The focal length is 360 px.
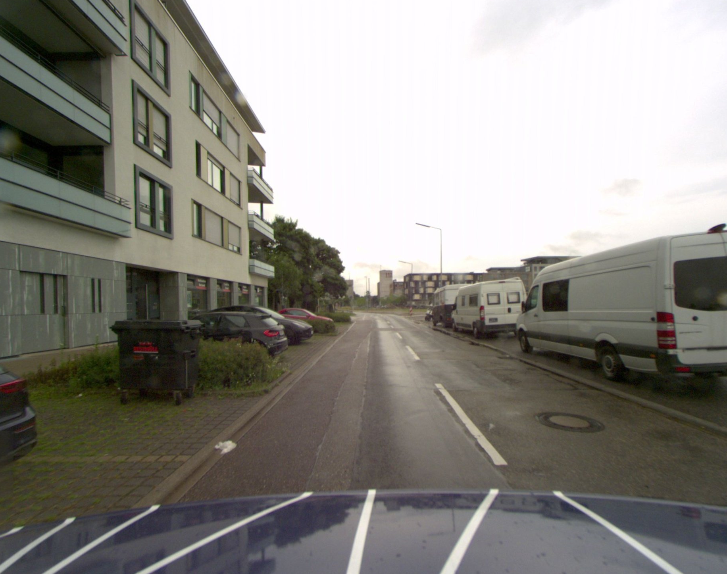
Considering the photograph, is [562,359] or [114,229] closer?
[562,359]

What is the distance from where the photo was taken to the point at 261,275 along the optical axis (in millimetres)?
31547

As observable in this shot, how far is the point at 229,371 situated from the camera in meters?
6.72

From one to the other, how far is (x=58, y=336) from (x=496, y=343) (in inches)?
603

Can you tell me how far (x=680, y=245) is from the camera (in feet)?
18.1

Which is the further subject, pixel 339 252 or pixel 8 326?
pixel 339 252

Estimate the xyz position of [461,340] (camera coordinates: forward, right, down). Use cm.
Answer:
(1632, 448, 249)

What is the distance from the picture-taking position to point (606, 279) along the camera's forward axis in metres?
6.93

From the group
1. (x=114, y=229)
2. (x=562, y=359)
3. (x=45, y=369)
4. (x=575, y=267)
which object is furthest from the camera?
(x=114, y=229)

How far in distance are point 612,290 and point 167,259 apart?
17.9m

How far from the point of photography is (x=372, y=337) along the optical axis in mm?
17285

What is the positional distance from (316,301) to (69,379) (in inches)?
2784

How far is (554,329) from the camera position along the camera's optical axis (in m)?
8.90

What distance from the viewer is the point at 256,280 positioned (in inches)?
1207

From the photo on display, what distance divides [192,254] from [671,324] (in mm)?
20457

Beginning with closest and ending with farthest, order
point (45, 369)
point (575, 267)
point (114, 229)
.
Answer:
point (45, 369) < point (575, 267) < point (114, 229)

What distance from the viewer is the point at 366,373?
27.3 feet

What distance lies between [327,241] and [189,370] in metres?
60.7

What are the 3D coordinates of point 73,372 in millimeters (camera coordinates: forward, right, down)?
(6657, -5324, 1587)

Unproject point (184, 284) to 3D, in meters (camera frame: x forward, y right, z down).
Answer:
(19.16, -9.36, -0.07)

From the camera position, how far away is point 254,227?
29254mm

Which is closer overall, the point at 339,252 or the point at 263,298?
the point at 263,298

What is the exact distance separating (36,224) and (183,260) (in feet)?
26.8
